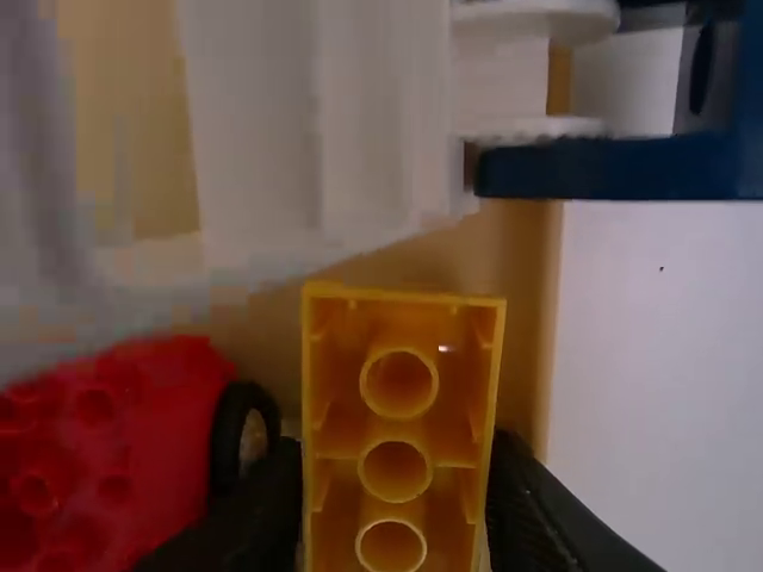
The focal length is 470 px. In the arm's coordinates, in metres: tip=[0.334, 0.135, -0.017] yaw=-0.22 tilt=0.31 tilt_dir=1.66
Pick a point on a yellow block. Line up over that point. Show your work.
Yellow block: pixel (399, 411)
Where the gripper would land: (394, 459)
Error right in the picture ≈ 0.002 m
Error up in the picture ≈ 0.018 m
Picture right, in the arm's axes = (cos(yaw), sin(yaw)) = (cos(-0.22), sin(-0.22)) = (0.976, -0.218)
Picture up, in the arm's axes = (-sin(yaw), cos(yaw)) = (0.218, 0.976)
Move = error right × picture right + error up × picture up = 0.002 × (0.976, -0.218) + 0.018 × (0.218, 0.976) = (0.006, 0.017) m
Target = tip + move = (0.334, 0.135) + (0.006, 0.017) = (0.340, 0.152) m
Length of the move = √(0.006² + 0.017²) = 0.018 m
Lined up to begin with (within 0.02 m)? 0.018 < 0.02, so yes
